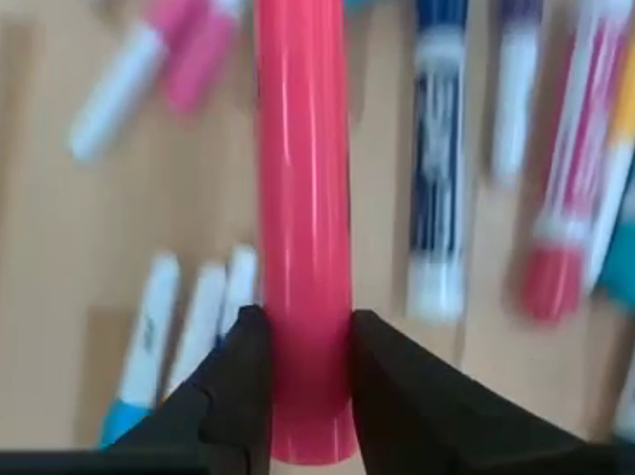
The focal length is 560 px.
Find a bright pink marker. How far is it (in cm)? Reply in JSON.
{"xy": [304, 177], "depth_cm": 10.1}
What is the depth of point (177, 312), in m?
0.198
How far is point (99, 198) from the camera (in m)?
0.199
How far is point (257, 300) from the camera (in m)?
0.194
